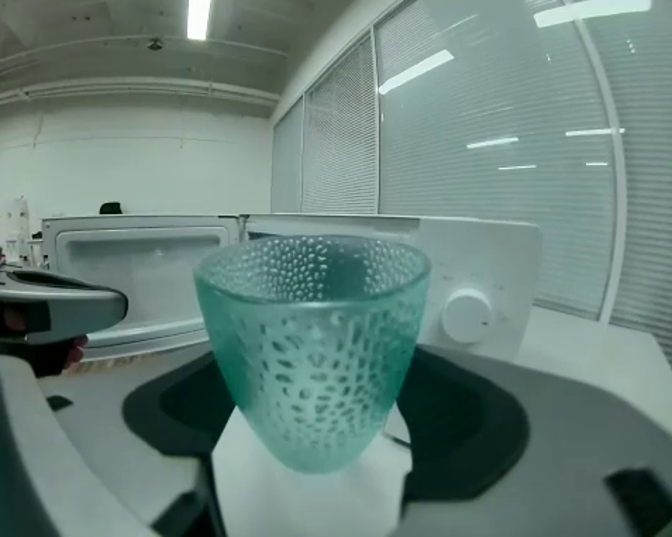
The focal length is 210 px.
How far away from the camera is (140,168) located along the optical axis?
193.5 centimetres

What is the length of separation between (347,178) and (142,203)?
271.4 centimetres

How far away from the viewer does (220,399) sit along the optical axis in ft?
0.23

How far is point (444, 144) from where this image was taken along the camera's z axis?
2.626ft

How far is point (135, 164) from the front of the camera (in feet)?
6.19

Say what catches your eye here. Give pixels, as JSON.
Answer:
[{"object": "cup", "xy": [312, 343]}]

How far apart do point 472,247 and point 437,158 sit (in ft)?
3.01

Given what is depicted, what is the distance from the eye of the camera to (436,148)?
2.746 ft

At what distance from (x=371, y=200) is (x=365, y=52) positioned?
3.512 feet

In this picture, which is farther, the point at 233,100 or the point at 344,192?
the point at 233,100

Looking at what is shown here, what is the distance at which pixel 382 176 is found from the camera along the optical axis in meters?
1.13

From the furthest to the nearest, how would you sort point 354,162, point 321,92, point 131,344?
point 321,92 > point 354,162 > point 131,344

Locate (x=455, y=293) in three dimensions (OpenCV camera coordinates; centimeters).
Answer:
(9.2, 2.1, 15.6)

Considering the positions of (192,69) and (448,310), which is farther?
(192,69)

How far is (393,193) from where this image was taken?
1.09m

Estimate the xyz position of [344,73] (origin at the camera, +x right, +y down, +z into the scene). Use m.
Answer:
(0.097, -1.475, 1.240)

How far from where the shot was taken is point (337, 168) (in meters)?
1.48

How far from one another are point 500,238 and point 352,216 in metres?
0.15
